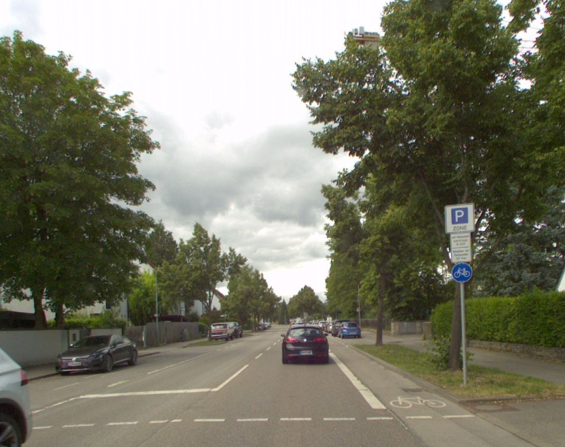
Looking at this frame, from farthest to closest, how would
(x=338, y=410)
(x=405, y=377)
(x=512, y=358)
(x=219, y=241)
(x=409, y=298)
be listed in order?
(x=219, y=241), (x=409, y=298), (x=512, y=358), (x=405, y=377), (x=338, y=410)

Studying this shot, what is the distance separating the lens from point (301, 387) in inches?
403

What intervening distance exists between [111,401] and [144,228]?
16.8 metres

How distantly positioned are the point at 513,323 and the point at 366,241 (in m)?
8.17

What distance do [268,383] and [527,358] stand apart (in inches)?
357

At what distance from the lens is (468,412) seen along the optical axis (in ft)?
23.0

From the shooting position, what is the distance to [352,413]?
23.6ft

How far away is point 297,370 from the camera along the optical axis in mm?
13995

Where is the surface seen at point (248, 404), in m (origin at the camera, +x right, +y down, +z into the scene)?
(-0.63, 3.25, 8.11)

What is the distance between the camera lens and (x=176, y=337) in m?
43.3

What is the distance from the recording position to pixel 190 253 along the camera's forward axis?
136 feet

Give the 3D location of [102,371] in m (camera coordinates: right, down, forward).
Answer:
(-6.96, 5.57, 17.38)

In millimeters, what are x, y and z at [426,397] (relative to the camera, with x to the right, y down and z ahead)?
(2813, 3307, 8538)

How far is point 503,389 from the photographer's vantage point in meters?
8.47

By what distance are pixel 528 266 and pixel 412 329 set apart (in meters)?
11.6

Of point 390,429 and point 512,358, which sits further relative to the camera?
point 512,358

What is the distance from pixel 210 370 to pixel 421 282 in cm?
2683

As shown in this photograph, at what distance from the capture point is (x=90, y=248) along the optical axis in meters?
22.8

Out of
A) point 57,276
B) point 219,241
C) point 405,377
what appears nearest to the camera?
point 405,377

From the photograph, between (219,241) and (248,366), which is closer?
(248,366)

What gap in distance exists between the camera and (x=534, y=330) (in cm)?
1468

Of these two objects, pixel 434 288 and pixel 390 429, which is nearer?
pixel 390 429

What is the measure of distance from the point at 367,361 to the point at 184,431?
11.6 metres
